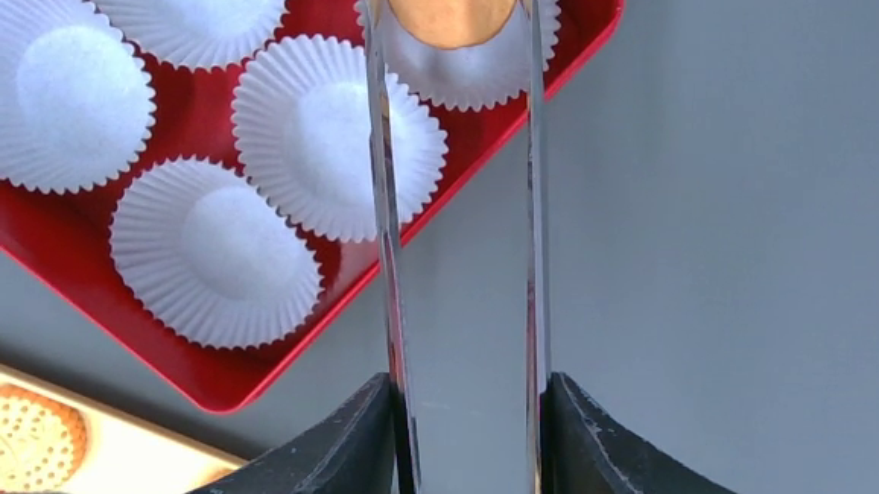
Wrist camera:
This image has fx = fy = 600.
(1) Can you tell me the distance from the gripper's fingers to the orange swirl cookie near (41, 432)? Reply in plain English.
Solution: 21.1 cm.
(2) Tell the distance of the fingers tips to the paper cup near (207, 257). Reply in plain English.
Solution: About 14.6 cm from the paper cup near (207, 257).
